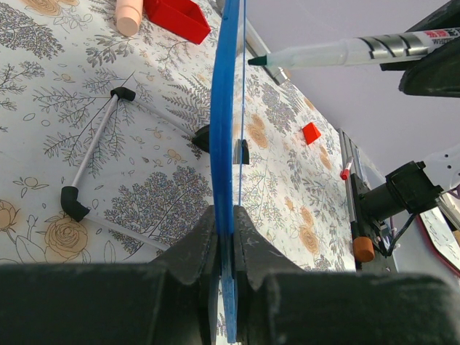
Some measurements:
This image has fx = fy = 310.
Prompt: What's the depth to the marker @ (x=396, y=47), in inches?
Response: 4.5 inches

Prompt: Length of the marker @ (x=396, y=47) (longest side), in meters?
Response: 0.075 meters

